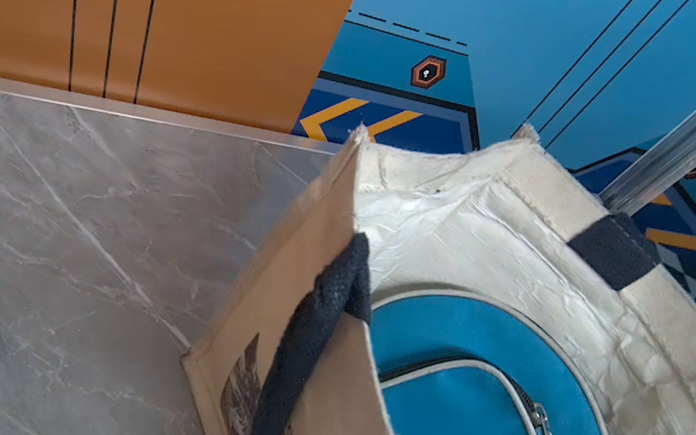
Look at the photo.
**Question:** Which sits further from the lens, the point at column 136, row 132 or the blue zipped paddle case at column 483, row 424?
**Answer:** Farther: the point at column 136, row 132

**Question:** Could you check if the point at column 26, row 114 is closer to the camera than 200 millimeters?
**Answer:** no

**Question:** the point at column 111, row 254 further from lens than the point at column 436, row 168
**Answer:** yes

**Question:** the depth at the point at column 475, row 311? In millimeters, please. A rough figure will do.
**Answer:** Maybe 348 millimeters.

**Question:** How far from the camera would you say the point at column 382, row 259 is? In millimeters, please. A rough figure will do.
**Answer:** 323 millimeters or so.

